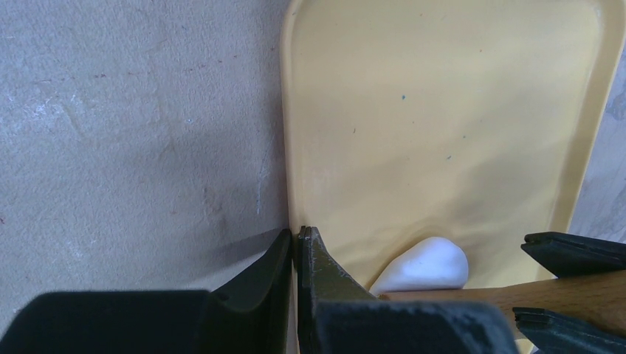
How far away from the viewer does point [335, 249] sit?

~167 mm.

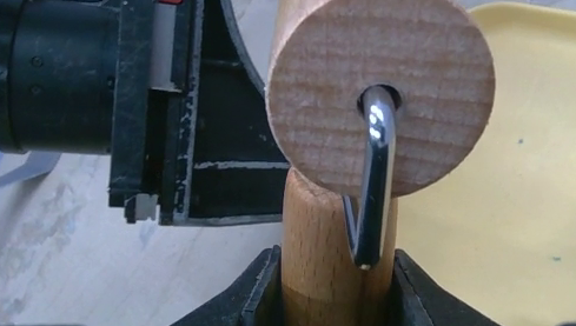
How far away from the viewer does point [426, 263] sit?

~203 mm.

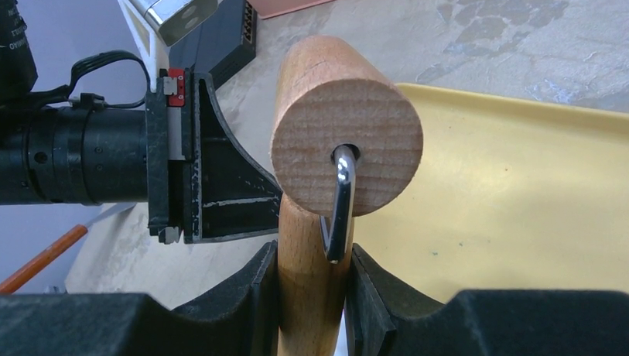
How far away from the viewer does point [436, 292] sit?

~171 mm.

